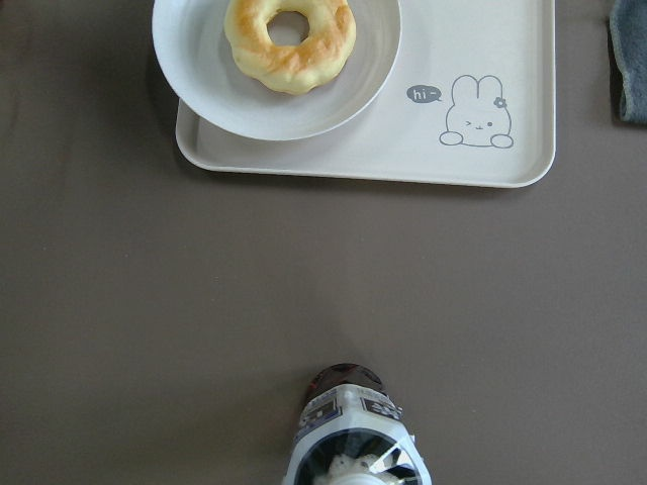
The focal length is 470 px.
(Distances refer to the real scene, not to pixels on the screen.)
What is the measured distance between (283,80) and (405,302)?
0.658 feet

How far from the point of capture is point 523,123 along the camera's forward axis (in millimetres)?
387

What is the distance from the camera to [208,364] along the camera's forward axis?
0.37 metres

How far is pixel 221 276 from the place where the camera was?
1.248ft

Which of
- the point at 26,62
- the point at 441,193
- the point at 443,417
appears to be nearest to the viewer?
the point at 443,417

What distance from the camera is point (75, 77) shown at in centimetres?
41.1

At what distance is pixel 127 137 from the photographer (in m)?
0.40

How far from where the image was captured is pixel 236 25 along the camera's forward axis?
0.37 metres

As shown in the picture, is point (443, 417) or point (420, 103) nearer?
point (443, 417)

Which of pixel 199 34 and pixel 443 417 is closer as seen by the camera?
pixel 443 417

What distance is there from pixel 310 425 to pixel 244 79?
291mm

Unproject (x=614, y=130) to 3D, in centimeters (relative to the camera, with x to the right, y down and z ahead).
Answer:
(23.9, -9.1, 38.4)

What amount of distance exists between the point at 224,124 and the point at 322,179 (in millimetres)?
89

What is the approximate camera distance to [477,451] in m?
0.35

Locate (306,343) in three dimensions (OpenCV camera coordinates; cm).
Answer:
(-1.4, 8.1, 37.0)

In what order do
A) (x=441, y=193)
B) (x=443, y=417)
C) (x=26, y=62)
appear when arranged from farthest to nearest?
(x=26, y=62) > (x=441, y=193) > (x=443, y=417)

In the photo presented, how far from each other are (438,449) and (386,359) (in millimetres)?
76

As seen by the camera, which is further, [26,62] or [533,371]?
[26,62]

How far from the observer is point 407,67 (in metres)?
0.40

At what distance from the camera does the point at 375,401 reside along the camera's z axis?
9.11 inches

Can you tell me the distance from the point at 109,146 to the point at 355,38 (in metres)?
0.23

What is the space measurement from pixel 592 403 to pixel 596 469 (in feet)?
0.16

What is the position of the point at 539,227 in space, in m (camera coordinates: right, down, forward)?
(0.172, -0.011, 0.376)
